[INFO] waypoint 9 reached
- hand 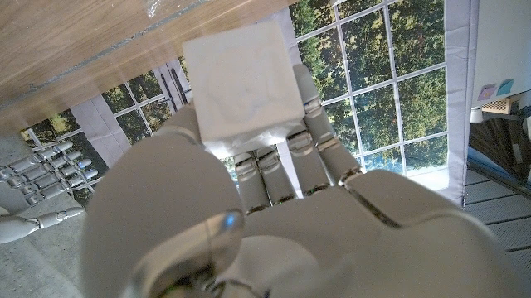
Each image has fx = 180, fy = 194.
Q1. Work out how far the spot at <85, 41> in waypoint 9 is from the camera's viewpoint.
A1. 30.7 centimetres

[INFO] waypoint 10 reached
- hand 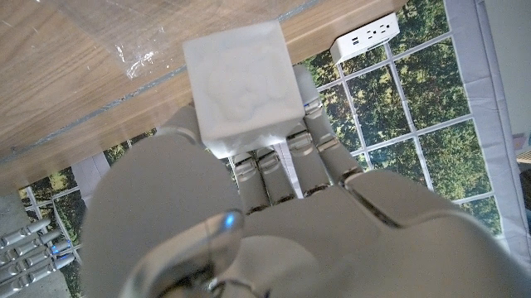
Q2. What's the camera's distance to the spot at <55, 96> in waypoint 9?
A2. 50.6 centimetres

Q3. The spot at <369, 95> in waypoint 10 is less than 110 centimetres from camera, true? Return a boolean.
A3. true

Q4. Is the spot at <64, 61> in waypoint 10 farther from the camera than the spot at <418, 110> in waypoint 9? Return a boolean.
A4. false

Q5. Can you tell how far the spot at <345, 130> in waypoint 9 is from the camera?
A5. 63.4 centimetres

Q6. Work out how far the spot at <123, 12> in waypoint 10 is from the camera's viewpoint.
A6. 17.1 centimetres

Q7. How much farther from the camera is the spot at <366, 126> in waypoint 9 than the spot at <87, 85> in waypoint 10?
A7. 36.3 centimetres

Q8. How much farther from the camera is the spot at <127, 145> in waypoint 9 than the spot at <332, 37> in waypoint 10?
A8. 29.5 centimetres

